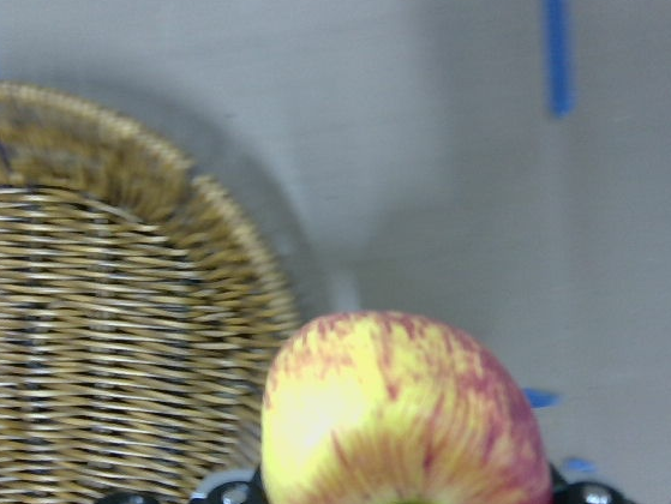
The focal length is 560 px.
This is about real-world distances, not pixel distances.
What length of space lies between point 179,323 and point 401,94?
0.435 ft

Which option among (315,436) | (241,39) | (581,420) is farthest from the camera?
(581,420)

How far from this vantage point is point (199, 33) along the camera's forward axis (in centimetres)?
22.2

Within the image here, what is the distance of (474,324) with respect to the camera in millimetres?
239

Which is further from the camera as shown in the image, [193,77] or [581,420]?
[581,420]

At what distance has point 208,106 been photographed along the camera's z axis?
22.5 cm

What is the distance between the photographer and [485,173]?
23.0 cm

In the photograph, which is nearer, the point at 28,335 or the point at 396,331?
the point at 396,331

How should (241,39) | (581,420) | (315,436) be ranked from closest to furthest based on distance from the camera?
1. (315,436)
2. (241,39)
3. (581,420)

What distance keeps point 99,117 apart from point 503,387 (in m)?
0.170

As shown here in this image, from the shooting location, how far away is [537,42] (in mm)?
221

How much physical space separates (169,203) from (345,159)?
0.072 m

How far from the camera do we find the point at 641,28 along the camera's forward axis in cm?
21.9

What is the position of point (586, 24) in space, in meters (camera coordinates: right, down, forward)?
(0.099, -0.090, 0.220)

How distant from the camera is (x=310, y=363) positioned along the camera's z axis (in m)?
0.116

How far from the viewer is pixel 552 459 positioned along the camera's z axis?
0.812 ft

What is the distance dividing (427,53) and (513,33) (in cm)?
3.4

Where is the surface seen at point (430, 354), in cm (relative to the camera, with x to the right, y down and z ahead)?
(1.9, 2.1, 11.3)

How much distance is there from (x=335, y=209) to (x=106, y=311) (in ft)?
0.352

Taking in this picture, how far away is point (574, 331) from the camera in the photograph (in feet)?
0.784

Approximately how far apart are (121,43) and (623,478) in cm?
28.3

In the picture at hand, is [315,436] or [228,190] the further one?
[228,190]

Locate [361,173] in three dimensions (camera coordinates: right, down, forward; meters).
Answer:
(0.011, -0.032, 0.230)
